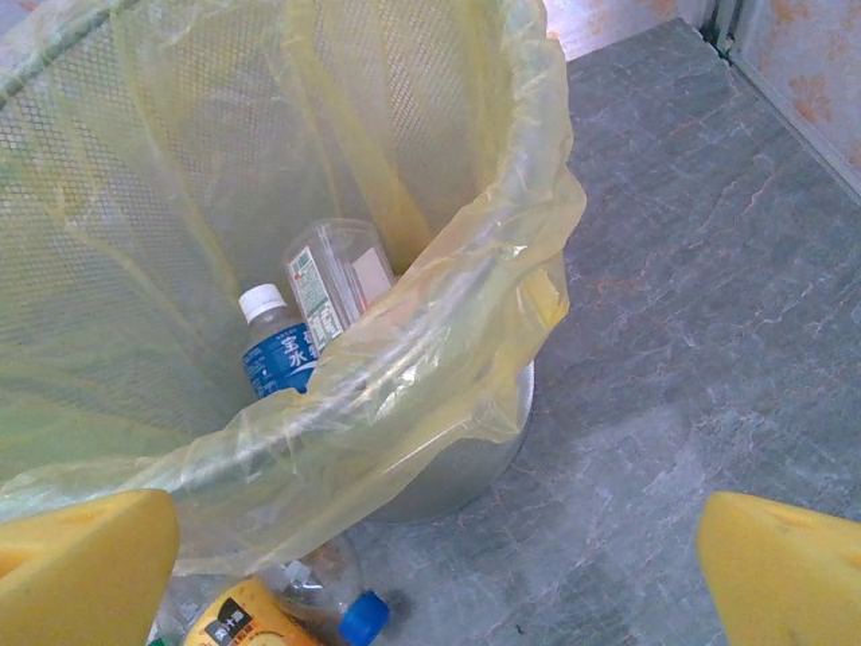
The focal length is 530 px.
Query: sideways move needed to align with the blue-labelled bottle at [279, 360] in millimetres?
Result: left: 103
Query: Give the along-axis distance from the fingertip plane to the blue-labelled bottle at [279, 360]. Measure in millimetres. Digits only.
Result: 229
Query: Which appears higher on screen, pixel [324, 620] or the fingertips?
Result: the fingertips
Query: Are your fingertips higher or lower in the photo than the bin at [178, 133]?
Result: lower
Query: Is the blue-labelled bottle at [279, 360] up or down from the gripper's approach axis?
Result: down
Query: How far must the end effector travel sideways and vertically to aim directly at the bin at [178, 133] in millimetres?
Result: left: 136, up: 40
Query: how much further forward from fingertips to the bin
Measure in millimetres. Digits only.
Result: 220
